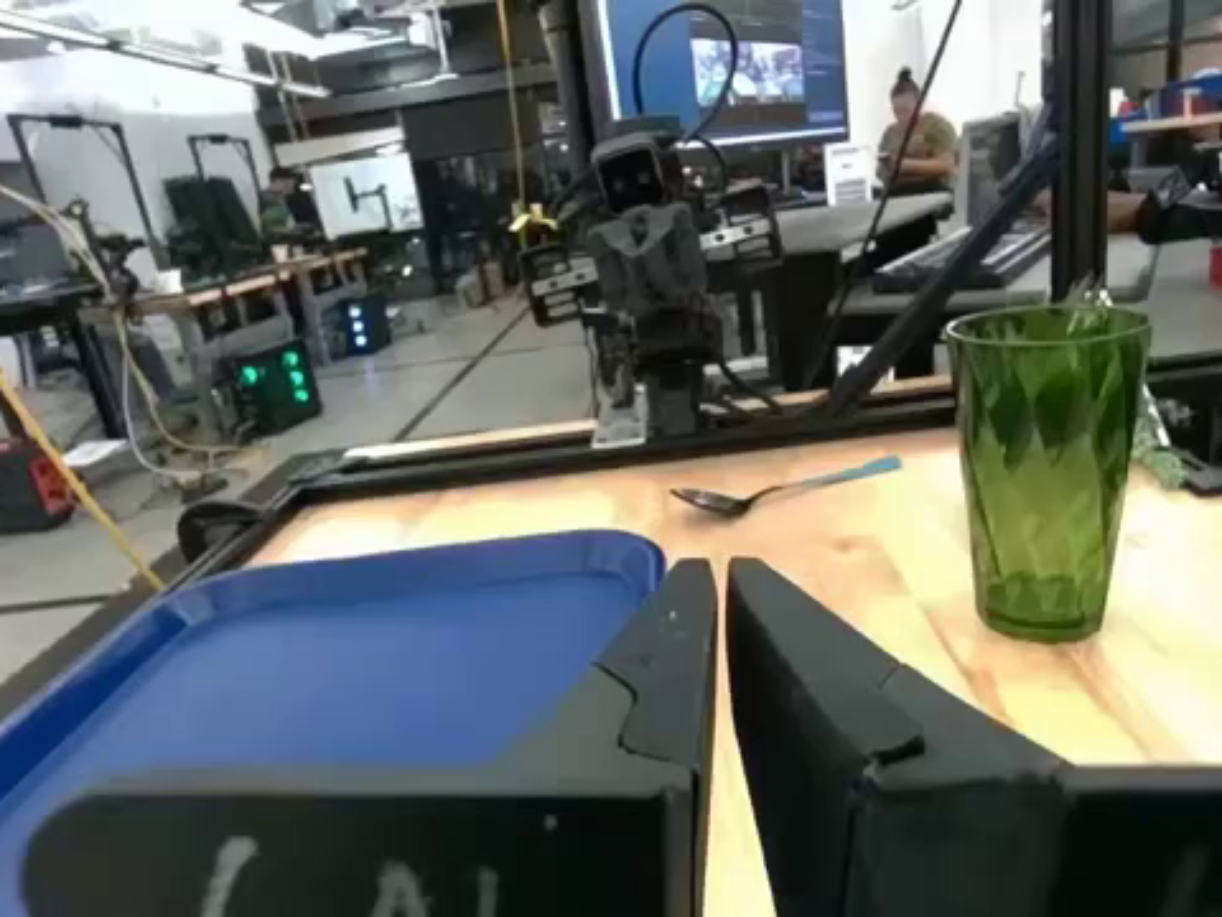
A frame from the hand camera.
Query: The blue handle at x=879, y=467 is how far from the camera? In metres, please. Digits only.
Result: 0.686
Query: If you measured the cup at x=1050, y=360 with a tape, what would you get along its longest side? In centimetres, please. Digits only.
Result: 16.8
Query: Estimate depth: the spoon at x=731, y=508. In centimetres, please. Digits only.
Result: 62.7
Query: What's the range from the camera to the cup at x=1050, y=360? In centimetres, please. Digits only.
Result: 35.7
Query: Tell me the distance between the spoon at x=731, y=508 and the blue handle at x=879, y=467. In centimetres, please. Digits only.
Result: 14.5
